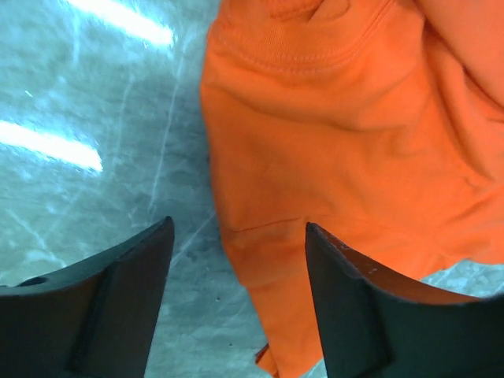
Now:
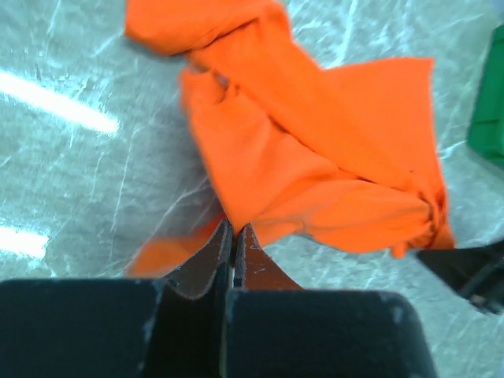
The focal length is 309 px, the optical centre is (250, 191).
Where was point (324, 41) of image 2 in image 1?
out of view
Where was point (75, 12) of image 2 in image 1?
out of view
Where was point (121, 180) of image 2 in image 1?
[165, 128]
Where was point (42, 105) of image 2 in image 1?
out of view
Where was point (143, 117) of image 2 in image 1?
[204, 11]
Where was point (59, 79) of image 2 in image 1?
out of view
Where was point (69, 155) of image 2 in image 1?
[75, 80]
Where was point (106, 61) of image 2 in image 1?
out of view
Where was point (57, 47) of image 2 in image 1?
out of view
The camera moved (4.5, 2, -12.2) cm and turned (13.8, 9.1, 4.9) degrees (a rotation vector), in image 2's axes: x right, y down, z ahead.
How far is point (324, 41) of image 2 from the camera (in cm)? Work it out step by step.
In image 1: out of view, so can't triangulate
Depth ≈ 37.1 cm
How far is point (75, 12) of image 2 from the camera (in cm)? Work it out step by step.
In image 1: out of view, so can't triangulate
Depth ≈ 25.3 cm
